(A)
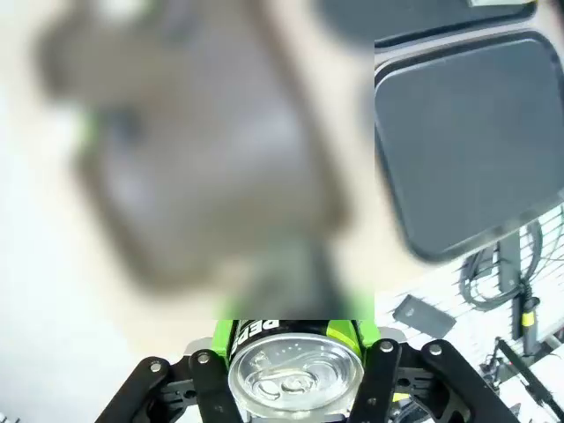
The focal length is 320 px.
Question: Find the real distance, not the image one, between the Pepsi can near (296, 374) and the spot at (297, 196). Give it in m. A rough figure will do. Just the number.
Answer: 0.26

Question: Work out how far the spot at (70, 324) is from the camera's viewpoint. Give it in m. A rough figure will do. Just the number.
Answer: 0.43

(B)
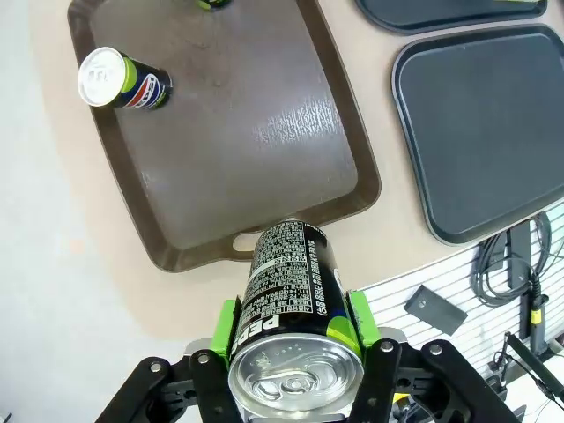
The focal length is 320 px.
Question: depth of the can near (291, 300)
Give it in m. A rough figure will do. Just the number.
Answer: 0.12

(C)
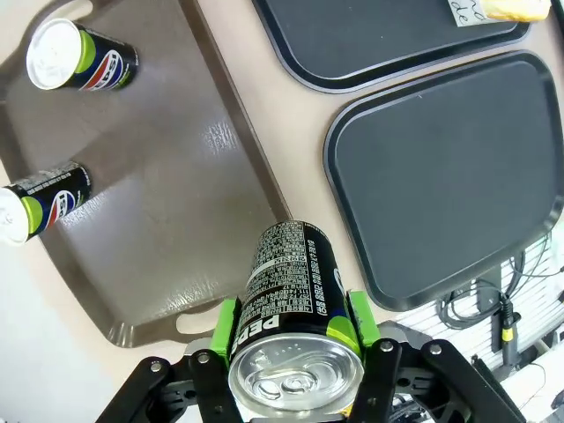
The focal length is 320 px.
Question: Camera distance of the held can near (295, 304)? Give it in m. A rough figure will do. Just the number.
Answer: 0.11

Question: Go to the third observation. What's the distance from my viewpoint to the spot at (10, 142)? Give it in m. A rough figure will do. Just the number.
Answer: 0.27

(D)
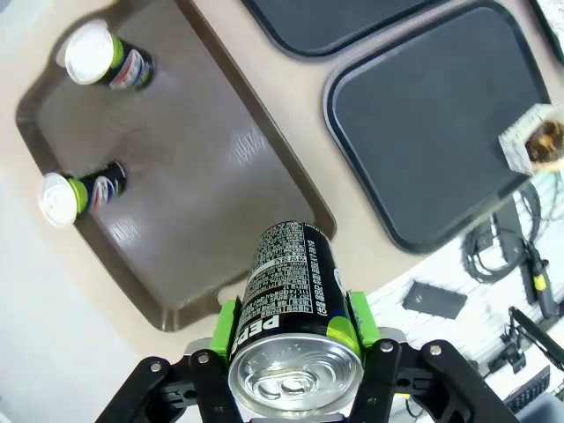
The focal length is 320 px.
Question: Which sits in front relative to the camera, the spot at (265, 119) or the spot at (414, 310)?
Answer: spot at (265, 119)

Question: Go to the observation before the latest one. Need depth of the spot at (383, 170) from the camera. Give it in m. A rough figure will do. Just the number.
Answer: 0.32

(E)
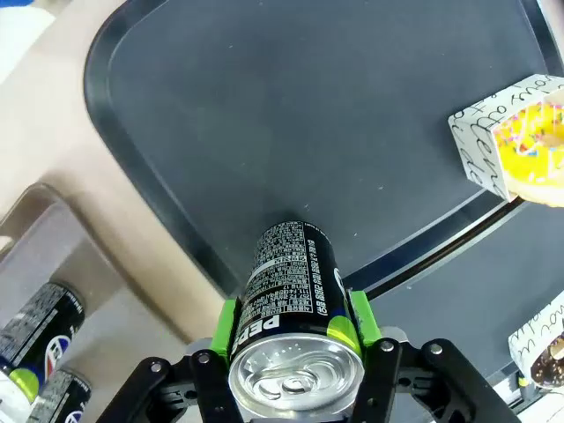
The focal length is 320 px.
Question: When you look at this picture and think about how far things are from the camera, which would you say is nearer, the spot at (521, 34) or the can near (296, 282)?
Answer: can near (296, 282)

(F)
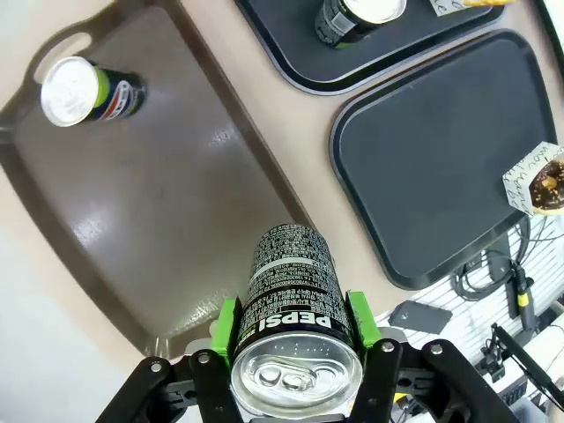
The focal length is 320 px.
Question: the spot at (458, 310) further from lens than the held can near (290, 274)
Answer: yes

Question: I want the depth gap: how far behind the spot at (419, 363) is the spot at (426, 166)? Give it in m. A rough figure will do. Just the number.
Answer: 0.26

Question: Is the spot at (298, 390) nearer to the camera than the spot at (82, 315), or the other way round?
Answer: spot at (298, 390)

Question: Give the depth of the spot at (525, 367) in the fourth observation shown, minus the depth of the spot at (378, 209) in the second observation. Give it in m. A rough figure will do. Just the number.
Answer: 0.25

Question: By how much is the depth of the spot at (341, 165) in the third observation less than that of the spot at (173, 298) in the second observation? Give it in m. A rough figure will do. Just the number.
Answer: 0.09

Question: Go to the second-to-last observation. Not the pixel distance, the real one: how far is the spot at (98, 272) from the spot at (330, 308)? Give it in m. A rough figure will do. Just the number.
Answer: 0.21

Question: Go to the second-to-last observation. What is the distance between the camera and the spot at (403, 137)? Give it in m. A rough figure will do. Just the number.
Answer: 0.20

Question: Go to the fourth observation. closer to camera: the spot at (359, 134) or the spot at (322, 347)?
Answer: spot at (322, 347)

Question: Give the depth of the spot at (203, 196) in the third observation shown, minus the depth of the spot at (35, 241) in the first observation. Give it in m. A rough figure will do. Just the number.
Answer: -0.06

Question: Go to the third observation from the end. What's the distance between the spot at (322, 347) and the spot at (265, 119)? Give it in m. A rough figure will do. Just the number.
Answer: 0.29

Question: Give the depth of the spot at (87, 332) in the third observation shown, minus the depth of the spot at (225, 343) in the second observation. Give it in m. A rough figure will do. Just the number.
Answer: 0.27

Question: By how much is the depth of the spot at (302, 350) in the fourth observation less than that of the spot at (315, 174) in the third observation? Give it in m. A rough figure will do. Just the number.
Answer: 0.22

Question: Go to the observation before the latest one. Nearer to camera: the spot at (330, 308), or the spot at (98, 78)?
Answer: spot at (330, 308)

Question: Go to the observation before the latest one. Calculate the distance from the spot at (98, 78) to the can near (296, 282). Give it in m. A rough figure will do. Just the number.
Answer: 0.18

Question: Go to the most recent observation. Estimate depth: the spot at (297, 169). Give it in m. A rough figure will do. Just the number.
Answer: 0.34

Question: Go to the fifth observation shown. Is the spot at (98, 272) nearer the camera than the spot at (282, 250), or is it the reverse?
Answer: spot at (282, 250)

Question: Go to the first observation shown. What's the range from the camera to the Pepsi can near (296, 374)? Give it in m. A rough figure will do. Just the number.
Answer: 0.11

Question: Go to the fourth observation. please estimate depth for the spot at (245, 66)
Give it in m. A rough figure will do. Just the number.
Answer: 0.34

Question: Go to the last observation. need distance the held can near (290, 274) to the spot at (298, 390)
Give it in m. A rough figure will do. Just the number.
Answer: 0.05

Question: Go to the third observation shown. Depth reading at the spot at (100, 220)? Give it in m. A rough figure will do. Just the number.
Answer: 0.32

